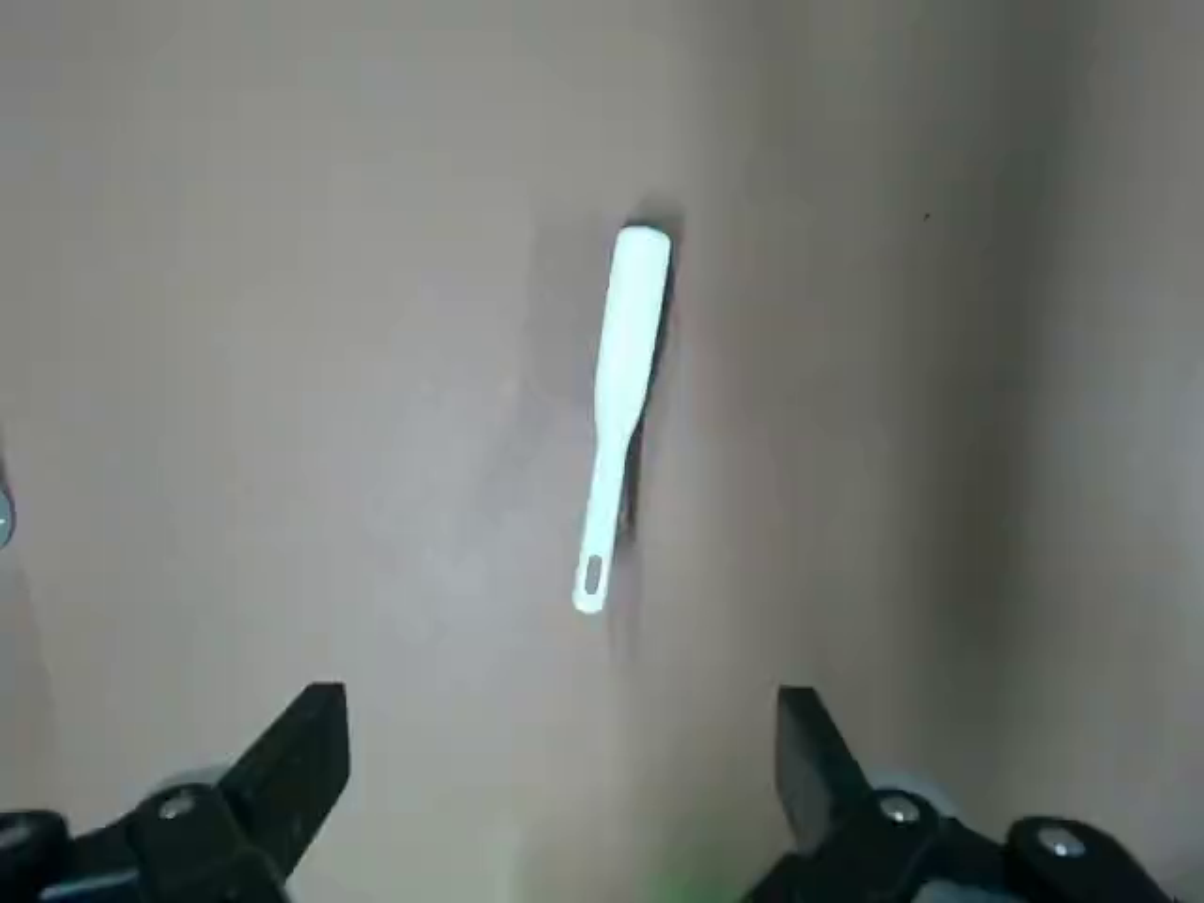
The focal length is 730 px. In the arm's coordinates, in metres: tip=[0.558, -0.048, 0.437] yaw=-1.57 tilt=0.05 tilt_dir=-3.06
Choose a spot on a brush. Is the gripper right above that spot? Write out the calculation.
Brush: at (619, 409)
Going straight down, the gripper lands at: (601, 438)
Offset right in the image ≈ 0.013 m
Offset up in the image ≈ 0.022 m
Image right, in the arm's axes = (cos(yaw), sin(yaw)) = (cos(-1.57), sin(-1.57)) = (0.001, -1.000)
Image up, in the arm's axes = (-sin(yaw), cos(yaw)) = (1.000, 0.001)
Move = offset right · image right + offset up · image up = 0.013 · (0.001, -1.000) + 0.022 · (1.000, 0.001) = (0.022, -0.013) m
Target = tip + move = (0.558, -0.048) + (0.022, -0.013) = (0.580, -0.061) m
Length of the move = √(0.022² + (-0.013)²) = 0.026 m
Lined up (within 0.02 m)? 0.026 ≥ 0.02, so no
